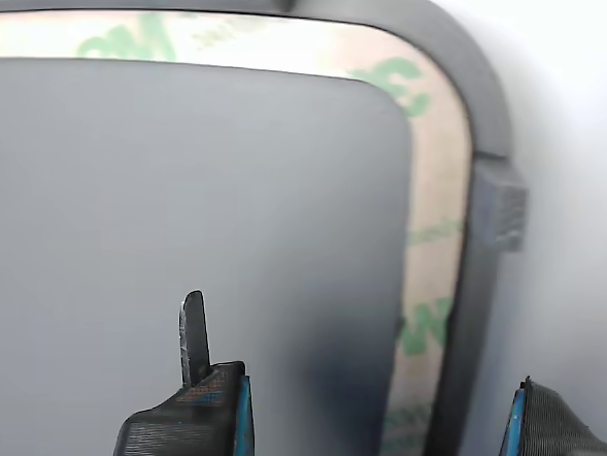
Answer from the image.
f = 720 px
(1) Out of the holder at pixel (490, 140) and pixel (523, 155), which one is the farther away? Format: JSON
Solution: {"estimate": "pixel (523, 155)"}
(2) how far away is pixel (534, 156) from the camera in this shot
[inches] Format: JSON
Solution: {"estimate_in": 6.7}
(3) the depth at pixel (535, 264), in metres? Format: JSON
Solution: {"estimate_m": 0.185}
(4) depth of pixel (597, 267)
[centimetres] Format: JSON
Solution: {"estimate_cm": 18.3}
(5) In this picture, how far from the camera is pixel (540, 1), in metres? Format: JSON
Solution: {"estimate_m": 0.150}
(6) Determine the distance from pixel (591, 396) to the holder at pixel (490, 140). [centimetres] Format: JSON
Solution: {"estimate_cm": 11.2}
